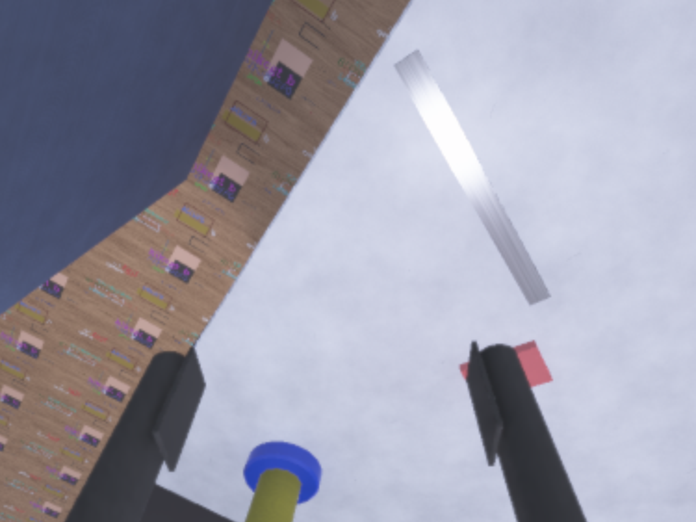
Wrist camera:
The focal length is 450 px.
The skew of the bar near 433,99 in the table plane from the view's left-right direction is 56 degrees.
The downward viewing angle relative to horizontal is 60 degrees.
